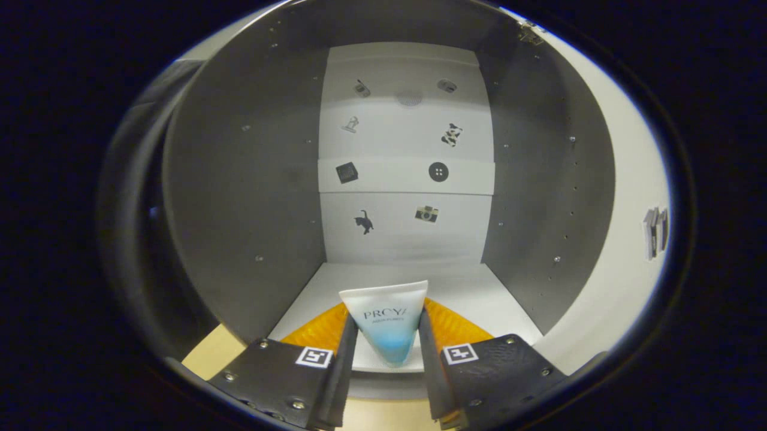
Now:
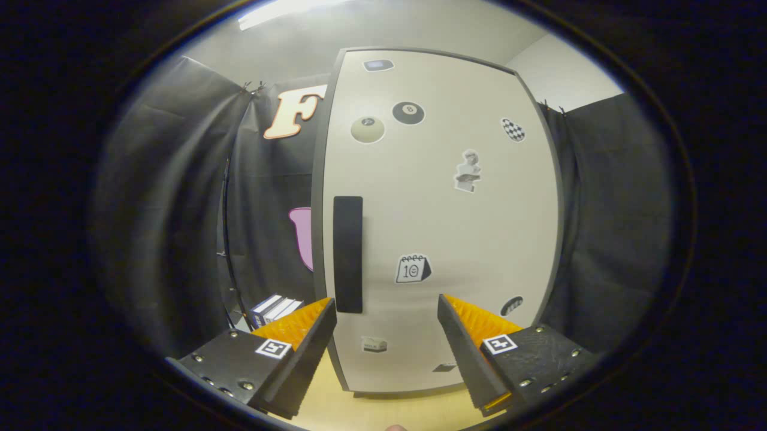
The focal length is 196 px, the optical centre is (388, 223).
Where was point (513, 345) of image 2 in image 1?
on the gripper
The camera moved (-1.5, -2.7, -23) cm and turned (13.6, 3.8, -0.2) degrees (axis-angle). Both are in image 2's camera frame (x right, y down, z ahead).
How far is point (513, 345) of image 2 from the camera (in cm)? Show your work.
Match in image 1: it moves with the camera, so can't triangulate
Estimated depth ≈ 6.0 cm
